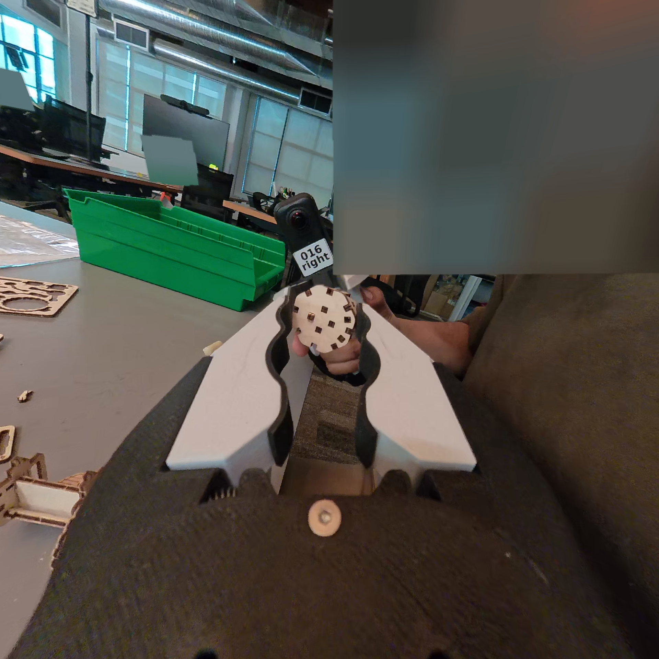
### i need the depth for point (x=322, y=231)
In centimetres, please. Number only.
29.5

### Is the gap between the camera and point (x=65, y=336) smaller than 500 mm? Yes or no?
yes

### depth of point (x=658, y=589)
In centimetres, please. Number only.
10.3

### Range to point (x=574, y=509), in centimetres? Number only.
13.9

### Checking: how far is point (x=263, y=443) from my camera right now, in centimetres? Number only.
6.8

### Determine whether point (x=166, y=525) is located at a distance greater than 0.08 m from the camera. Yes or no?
no

